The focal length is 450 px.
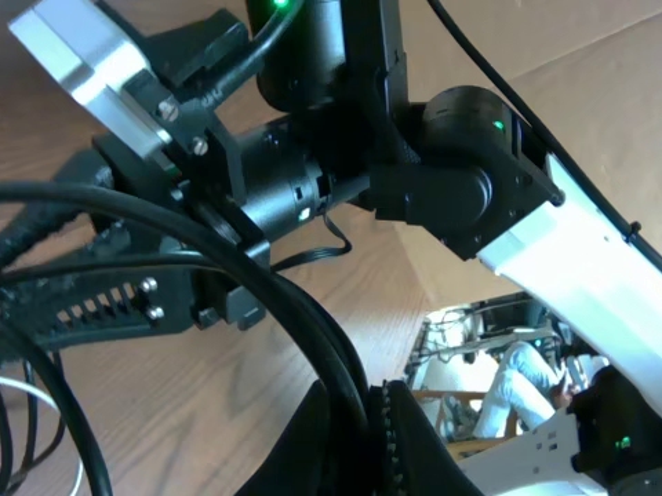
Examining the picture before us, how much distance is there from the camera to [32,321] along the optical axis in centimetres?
18.0

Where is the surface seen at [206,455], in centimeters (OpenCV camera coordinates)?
(-12.0, 20.1, 44.0)

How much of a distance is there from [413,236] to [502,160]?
2.533 ft

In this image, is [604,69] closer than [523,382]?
Yes

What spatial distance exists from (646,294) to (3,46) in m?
0.507

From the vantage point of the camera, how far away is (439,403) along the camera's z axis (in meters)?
2.486

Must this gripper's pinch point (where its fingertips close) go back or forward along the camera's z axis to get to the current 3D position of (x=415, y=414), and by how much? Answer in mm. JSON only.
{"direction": "back", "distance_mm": 18}

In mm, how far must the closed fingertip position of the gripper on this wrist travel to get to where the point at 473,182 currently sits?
133

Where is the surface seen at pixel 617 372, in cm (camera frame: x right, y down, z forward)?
(21.3, 9.3, 31.8)

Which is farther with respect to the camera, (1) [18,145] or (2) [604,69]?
(2) [604,69]

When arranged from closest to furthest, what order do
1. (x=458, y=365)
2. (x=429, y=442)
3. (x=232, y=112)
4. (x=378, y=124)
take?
(x=429, y=442)
(x=378, y=124)
(x=232, y=112)
(x=458, y=365)

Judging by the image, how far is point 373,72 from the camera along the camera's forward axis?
202mm

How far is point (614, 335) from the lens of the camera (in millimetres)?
238

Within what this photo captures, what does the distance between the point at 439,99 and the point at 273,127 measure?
0.092 m

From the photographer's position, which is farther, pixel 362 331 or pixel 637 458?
pixel 362 331

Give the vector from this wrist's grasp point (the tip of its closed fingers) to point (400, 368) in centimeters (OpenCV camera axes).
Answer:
(12.4, 18.9, 72.5)

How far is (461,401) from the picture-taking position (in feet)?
8.101

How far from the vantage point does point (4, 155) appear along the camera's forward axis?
36.8 centimetres

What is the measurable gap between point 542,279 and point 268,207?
14.5 cm

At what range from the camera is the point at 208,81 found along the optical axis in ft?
0.464

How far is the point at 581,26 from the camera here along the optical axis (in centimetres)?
67.7

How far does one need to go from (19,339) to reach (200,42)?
5.06 inches

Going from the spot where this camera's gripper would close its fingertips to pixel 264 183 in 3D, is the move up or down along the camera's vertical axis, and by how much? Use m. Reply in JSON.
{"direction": "up", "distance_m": 0.063}

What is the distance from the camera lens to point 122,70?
12.8cm

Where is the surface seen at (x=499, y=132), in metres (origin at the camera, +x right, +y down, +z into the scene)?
(0.081, -0.055, 0.208)

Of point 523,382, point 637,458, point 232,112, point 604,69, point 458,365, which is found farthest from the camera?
point 458,365

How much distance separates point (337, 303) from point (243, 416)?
25.3cm
